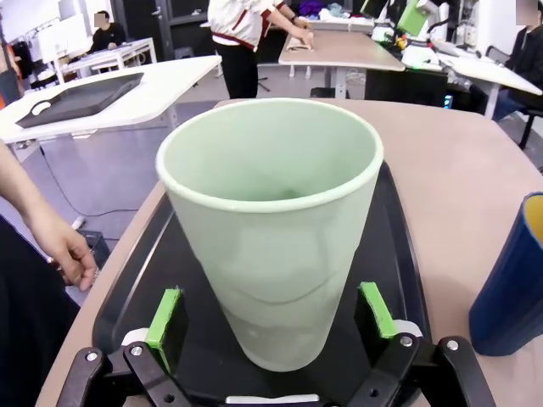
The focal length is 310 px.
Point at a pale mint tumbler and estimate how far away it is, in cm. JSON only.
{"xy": [268, 178], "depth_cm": 16.4}
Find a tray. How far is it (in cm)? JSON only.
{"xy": [83, 101], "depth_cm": 73.4}
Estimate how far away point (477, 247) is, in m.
0.269
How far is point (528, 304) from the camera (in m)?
0.133
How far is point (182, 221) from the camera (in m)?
0.113
